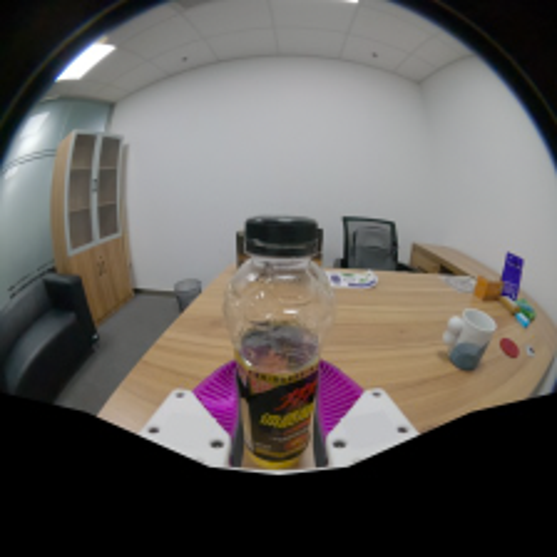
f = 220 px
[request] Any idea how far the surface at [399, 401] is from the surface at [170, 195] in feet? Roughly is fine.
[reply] 7 ft
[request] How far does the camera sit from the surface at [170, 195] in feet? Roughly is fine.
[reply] 6 ft
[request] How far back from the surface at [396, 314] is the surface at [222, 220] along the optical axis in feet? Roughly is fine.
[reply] 5 ft
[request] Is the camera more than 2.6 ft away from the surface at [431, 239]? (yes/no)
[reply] yes
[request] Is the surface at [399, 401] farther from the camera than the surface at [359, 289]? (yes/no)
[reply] no
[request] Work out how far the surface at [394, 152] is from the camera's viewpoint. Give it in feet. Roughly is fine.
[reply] 5 ft
